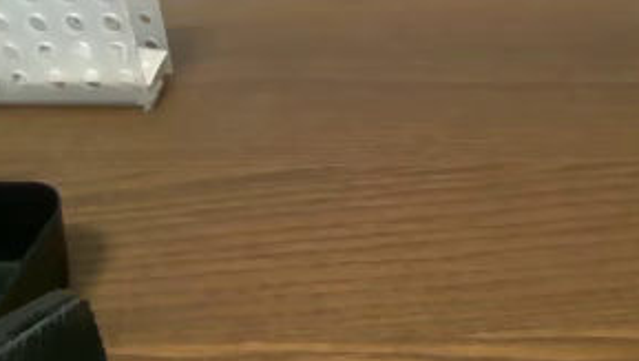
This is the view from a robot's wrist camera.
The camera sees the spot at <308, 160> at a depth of 42 cm.
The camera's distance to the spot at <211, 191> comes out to 41 cm.
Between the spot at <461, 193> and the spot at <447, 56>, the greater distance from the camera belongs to the spot at <447, 56>.
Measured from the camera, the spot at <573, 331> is 30 cm away.
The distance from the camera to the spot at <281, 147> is 43 cm.
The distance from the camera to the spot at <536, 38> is 51 cm.
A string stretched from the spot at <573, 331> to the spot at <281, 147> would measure 20 cm.
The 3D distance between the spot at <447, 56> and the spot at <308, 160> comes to 15 cm.
